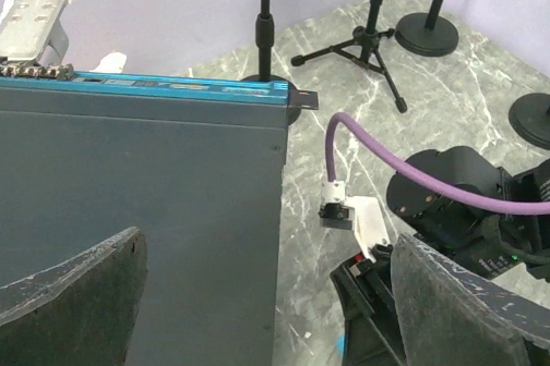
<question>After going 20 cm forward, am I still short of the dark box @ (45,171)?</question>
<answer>no</answer>
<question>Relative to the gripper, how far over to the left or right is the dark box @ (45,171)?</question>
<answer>left 16.3 cm</answer>
